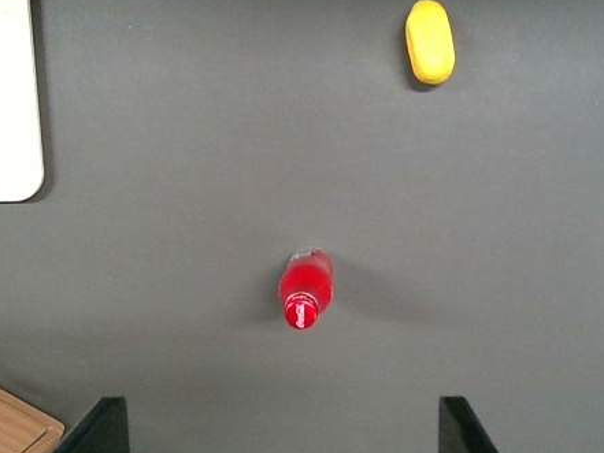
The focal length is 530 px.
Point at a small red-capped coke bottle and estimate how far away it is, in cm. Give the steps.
Position in the image: (308, 279)
Edge pixels: (279, 287), (331, 290)
Size in the image = √((331 − 279)² + (290 − 287)²) = 52 px
Actual size ≈ 5.2 cm
Distance = focal length × actual size / size in the image = 530 × 5.2 / 52 = 53.0 cm
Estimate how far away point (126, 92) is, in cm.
59.6
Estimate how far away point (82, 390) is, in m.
0.64
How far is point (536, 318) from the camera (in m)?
0.62
